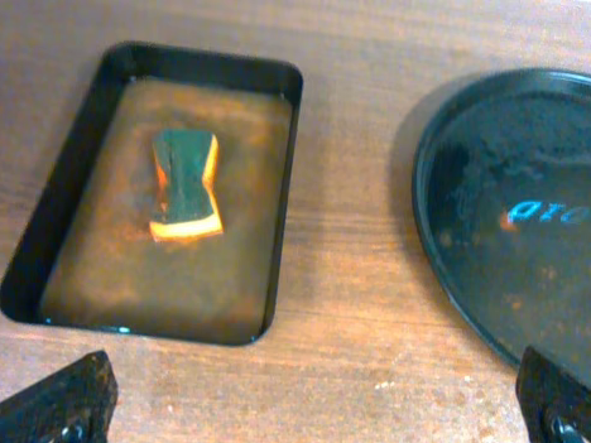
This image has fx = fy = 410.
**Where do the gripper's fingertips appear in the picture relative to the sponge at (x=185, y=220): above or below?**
Below.

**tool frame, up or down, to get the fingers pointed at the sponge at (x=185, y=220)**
Down.

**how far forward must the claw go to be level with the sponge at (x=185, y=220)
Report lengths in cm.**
Roughly 21.7 cm.

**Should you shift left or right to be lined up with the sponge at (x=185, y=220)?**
Left.

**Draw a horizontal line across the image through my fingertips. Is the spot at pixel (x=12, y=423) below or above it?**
Below.

